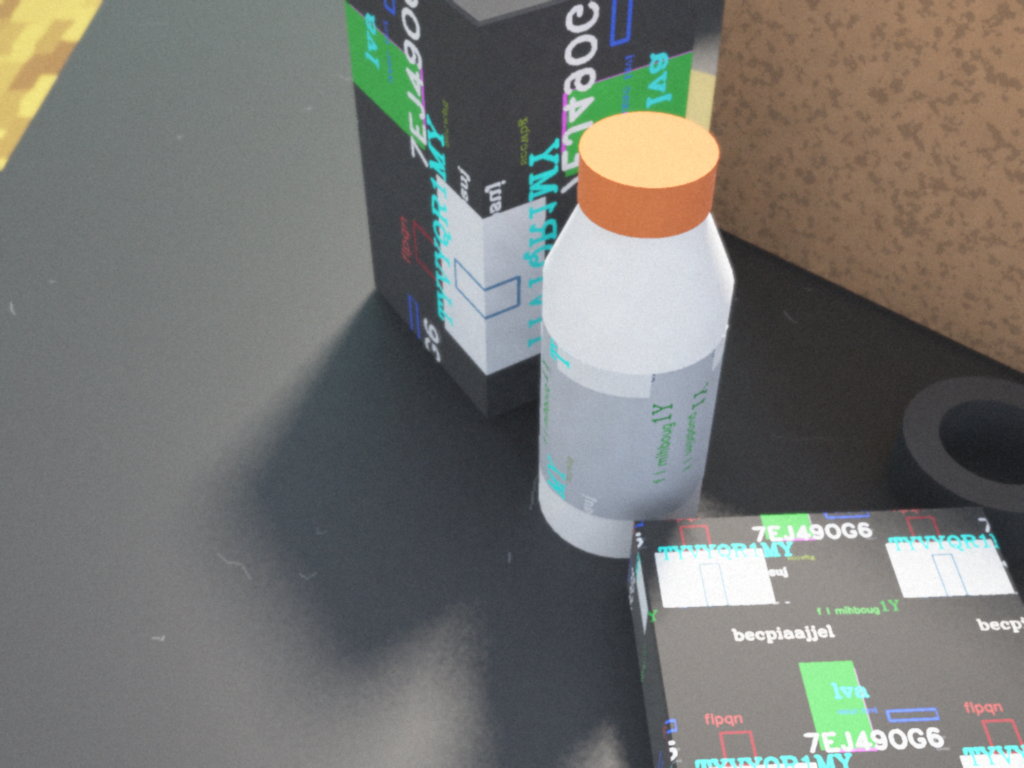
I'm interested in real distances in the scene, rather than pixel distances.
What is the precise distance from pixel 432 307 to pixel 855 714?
0.566 feet

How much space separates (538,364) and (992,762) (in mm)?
164

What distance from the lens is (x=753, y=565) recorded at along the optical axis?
0.283 meters

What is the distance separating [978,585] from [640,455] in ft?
0.276

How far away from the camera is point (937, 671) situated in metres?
0.261

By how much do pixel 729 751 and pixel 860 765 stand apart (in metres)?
0.027

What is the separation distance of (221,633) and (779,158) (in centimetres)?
22.9

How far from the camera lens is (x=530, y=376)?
1.160 feet

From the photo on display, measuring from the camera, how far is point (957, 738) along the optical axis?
24.9cm

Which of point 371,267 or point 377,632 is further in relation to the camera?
point 371,267

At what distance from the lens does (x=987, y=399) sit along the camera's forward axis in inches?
13.17

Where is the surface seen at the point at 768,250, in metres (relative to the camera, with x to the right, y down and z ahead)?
(0.089, -0.046, 0.413)

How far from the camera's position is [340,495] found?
1.098 feet

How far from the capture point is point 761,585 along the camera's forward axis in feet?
0.913

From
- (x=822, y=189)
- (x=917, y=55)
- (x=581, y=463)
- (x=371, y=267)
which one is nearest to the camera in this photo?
(x=581, y=463)

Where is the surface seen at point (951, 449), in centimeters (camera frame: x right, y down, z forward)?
(12.8, 1.9, 34.7)

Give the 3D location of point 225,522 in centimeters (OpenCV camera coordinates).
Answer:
(-7.9, 3.8, 32.8)

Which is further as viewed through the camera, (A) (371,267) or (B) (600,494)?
(A) (371,267)

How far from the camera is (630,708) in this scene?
11.23 inches

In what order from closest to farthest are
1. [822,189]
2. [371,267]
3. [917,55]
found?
[917,55] < [822,189] < [371,267]

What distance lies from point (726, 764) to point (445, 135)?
0.546ft

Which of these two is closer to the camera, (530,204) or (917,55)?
(530,204)

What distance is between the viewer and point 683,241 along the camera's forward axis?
0.847ft
